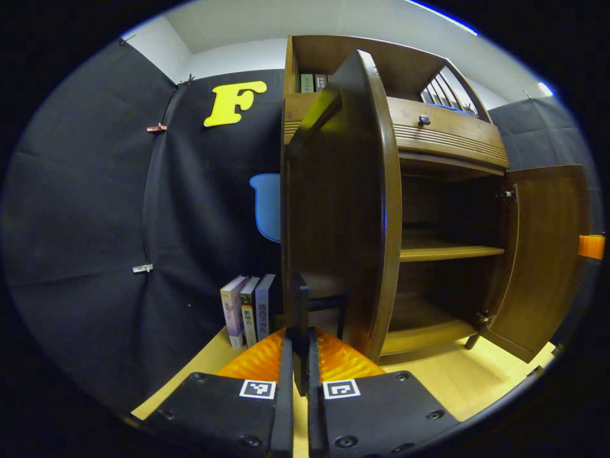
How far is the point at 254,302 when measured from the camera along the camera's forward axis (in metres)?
0.510

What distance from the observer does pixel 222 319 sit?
819mm

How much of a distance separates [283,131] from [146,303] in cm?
92.7

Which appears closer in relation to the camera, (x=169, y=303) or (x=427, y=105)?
(x=427, y=105)

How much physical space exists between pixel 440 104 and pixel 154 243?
53.77 inches

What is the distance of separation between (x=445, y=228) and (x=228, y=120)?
1031mm

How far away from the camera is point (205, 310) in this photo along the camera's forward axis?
804 millimetres

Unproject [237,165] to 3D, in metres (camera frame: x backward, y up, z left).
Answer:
(-0.759, 0.296, 0.274)

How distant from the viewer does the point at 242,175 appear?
765mm

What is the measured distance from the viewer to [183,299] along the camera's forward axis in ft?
2.544

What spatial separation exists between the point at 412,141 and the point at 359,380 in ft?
1.357

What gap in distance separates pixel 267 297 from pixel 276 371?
1.522 feet

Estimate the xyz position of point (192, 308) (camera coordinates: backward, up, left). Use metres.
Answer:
(-0.792, -0.427, 0.535)

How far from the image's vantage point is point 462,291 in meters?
0.505

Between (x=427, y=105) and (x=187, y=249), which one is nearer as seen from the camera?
(x=427, y=105)

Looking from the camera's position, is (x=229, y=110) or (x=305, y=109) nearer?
(x=305, y=109)

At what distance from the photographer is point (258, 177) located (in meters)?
0.766

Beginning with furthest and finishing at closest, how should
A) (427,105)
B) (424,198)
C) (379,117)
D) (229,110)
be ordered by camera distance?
(229,110) > (424,198) > (427,105) > (379,117)

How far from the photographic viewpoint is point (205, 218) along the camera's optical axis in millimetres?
770

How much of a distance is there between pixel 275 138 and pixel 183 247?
65.2 centimetres

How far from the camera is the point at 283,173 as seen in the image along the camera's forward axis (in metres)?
0.353

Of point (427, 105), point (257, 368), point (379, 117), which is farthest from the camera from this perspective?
point (427, 105)

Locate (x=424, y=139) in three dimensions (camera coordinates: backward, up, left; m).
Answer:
(-0.318, 0.202, -0.240)
